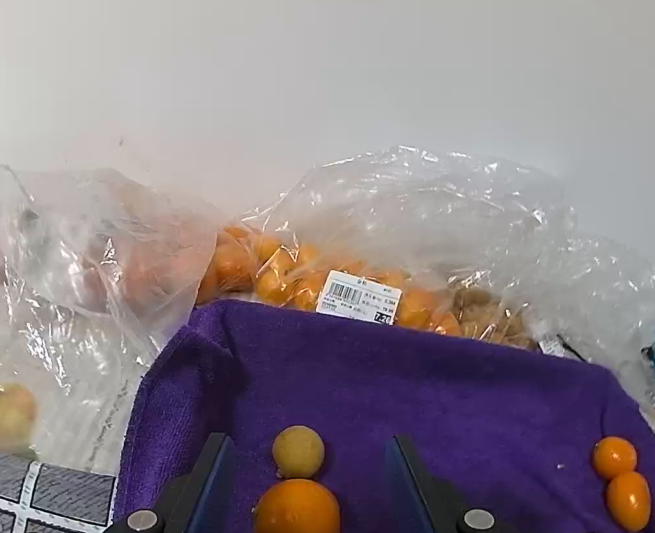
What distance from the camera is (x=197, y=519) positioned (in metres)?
0.07

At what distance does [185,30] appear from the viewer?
1.016 ft

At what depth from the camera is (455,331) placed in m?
0.31

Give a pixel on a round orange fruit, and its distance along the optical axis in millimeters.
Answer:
(297, 518), 123 millimeters

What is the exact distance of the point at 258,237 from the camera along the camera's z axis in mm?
314

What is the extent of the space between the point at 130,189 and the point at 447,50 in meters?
0.30

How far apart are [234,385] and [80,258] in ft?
0.41

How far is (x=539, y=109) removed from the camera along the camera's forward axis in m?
0.35

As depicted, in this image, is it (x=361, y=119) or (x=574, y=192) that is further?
(x=574, y=192)

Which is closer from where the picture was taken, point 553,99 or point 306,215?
point 306,215

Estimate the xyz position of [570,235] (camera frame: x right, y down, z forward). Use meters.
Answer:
(0.250, -0.042, 0.359)

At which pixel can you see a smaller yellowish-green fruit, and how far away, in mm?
(297, 451), 161 mm

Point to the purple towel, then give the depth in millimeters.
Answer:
[447, 404], 242 millimeters

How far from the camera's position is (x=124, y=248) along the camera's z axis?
0.23 metres

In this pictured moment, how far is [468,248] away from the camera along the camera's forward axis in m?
0.35

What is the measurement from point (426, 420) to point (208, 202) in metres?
0.28

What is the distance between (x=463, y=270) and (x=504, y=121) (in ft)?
0.53

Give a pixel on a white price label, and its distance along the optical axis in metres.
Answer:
(359, 298), 0.296 metres

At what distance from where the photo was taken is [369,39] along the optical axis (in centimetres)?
32.3

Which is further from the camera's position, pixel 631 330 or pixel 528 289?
pixel 631 330

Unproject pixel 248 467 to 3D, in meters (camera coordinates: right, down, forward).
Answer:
(-0.037, 0.093, 0.166)
